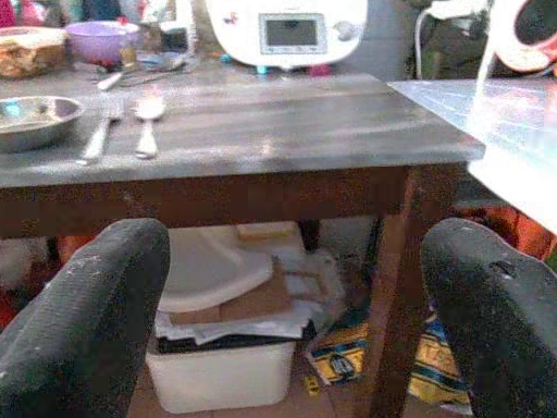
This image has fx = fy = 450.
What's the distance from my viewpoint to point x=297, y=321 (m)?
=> 0.87 meters
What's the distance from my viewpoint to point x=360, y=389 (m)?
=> 0.75 meters
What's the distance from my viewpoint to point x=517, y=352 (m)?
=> 0.07 meters
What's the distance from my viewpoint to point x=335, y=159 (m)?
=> 0.44 meters
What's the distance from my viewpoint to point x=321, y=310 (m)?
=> 0.90 meters
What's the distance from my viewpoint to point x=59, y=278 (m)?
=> 0.07 meters
